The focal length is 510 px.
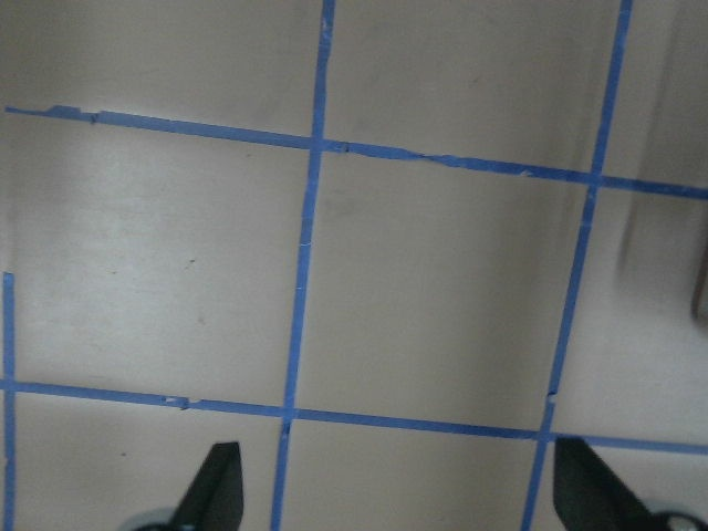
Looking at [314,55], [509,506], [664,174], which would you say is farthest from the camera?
[509,506]

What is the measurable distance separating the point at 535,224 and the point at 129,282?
35.0cm

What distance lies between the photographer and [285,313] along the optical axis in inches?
17.64

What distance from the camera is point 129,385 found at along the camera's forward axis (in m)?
0.455

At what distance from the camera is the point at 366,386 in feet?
1.520

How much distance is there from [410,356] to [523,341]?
102 millimetres

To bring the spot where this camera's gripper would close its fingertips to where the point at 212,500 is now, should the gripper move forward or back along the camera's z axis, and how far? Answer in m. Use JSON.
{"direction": "back", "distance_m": 0.043}

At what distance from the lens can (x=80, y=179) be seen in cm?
42.1

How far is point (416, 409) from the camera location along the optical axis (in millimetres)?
470

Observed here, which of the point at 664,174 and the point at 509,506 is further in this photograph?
the point at 509,506

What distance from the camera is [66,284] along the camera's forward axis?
17.17 inches

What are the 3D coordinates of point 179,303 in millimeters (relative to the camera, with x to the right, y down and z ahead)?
(-152, 33, 443)

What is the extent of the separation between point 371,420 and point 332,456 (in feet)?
0.162

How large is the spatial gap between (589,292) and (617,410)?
0.120 metres

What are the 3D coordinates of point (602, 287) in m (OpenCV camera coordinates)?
(0.218, 0.019, 0.455)

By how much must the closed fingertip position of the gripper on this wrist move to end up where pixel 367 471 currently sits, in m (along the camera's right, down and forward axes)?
(-0.001, 0.134, 0.319)

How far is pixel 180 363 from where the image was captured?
0.453 m

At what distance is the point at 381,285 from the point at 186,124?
20.9cm

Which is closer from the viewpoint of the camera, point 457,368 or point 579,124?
point 579,124

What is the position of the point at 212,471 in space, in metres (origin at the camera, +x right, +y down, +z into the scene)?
(-0.035, 0.051, 0.127)

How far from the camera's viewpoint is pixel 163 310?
443 mm

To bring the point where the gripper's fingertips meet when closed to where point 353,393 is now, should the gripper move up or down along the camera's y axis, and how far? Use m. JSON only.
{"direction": "down", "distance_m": 0.058}

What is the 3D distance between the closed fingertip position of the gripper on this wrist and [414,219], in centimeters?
29.6

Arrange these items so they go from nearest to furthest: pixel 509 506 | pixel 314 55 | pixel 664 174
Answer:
pixel 314 55 < pixel 664 174 < pixel 509 506

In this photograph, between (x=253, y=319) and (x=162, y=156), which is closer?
(x=162, y=156)

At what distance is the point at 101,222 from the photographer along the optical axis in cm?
42.8

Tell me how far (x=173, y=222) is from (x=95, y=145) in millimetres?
86
